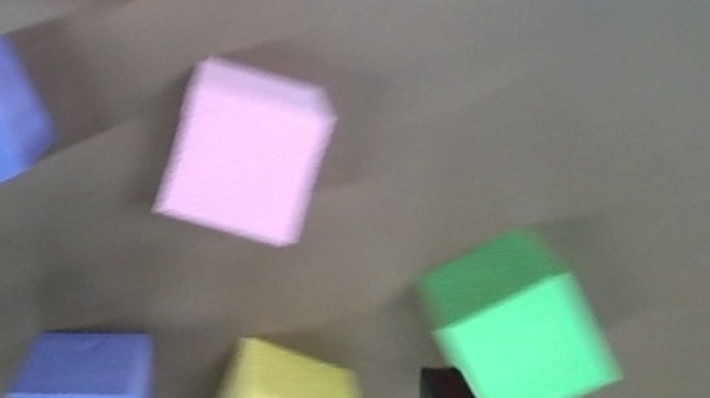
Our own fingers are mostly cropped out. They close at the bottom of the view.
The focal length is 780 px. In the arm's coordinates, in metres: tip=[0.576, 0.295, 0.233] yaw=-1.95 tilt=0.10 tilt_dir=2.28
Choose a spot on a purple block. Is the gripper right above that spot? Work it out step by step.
Purple block: pixel (252, 137)
Where the gripper would land: (230, 158)
Offset right in the picture: about 0.009 m
Offset up in the picture: about 0.010 m
Picture right, in the arm's axes = (cos(yaw), sin(yaw)) = (cos(-1.95), sin(-1.95)) = (-0.370, -0.929)
Picture up, in the arm's axes = (-sin(yaw), cos(yaw)) = (0.929, -0.370)
Move = offset right * picture right + offset up * picture up = 0.009 * (-0.370, -0.929) + 0.010 * (0.929, -0.370) = (0.006, -0.012) m
Goal = tip + move = (0.576, 0.295) + (0.006, -0.012) = (0.582, 0.283) m
Length of the move = sqrt(0.006^2 + (-0.012)^2) = 0.013 m
Lined up (within 0.02 m)? 0.013 < 0.02, so yes
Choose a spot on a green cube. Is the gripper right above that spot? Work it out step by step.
Green cube: pixel (511, 318)
Where the gripper would land: (230, 158)
Offset right in the picture: about 0.127 m
Offset up in the picture: about -0.078 m
Picture right, in the arm's axes = (cos(yaw), sin(yaw)) = (cos(-1.95), sin(-1.95)) = (-0.370, -0.929)
Picture up, in the arm's axes = (-sin(yaw), cos(yaw)) = (0.929, -0.370)
Move = offset right * picture right + offset up * picture up = 0.127 * (-0.370, -0.929) + (-0.078) * (0.929, -0.370) = (-0.119, -0.089) m
Goal = tip + move = (0.576, 0.295) + (-0.119, -0.089) = (0.457, 0.206) m
Length of the move = sqrt((-0.119)^2 + (-0.089)^2) = 0.149 m
Lined up (within 0.02 m)? 0.149 >= 0.02, so no
